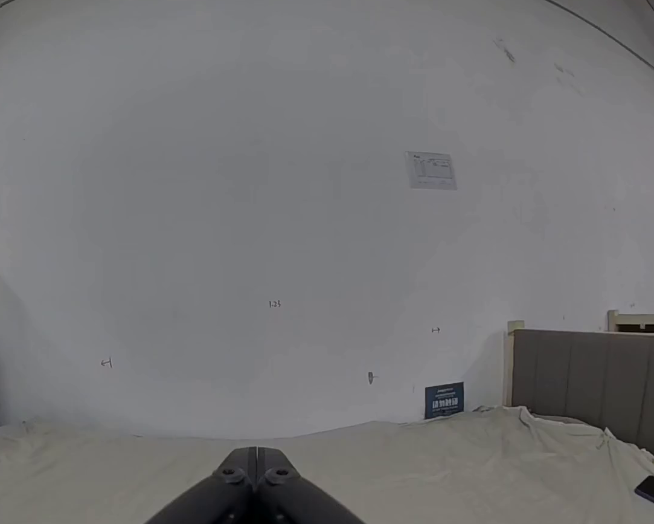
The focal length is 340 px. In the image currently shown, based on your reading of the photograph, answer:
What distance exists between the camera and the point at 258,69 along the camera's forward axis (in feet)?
4.348

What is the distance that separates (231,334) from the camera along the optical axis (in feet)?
3.723

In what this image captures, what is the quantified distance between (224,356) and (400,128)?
1.153 meters

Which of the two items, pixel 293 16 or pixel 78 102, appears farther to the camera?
pixel 293 16

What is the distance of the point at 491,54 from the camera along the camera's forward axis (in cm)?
159.5

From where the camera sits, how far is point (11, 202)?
1.044m

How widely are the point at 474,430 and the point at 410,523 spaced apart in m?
0.571

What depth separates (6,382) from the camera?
919 millimetres

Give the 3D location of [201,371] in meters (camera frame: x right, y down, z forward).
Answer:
(-0.433, 0.384, 1.093)

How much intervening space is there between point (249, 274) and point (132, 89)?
3.253 ft

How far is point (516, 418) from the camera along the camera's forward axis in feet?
3.267

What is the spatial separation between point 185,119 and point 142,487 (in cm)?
129.8

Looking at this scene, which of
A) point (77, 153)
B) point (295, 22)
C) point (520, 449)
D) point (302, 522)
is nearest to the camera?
point (302, 522)

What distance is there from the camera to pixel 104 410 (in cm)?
99.7

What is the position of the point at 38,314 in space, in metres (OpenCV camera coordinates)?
(-1.126, 0.183, 1.005)

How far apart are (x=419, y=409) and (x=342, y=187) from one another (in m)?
0.890

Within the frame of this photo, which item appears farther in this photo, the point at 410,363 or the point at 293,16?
the point at 293,16

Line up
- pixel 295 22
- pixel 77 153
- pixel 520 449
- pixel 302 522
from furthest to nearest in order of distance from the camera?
pixel 295 22, pixel 77 153, pixel 520 449, pixel 302 522

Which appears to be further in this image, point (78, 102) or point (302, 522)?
point (78, 102)

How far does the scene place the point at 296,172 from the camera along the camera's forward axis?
4.174 feet

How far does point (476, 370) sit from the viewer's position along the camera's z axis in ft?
4.203

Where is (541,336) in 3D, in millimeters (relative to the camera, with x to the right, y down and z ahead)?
(772, 234, 1058)

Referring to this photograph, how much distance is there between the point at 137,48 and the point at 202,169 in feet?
2.590
